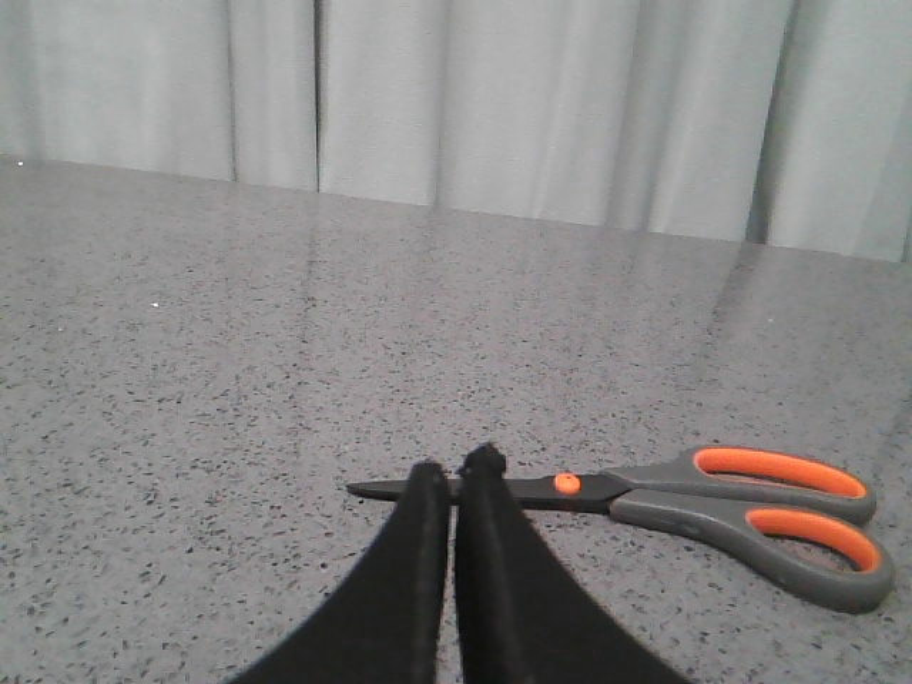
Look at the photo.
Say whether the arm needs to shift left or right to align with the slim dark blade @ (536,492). right
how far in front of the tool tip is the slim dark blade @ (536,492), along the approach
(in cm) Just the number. 12.4
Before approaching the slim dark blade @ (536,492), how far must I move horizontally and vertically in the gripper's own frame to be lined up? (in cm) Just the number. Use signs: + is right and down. [+3.2, +8.2]
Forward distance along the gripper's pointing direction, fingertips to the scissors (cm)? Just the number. 13.1
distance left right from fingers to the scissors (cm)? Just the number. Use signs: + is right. +10.6
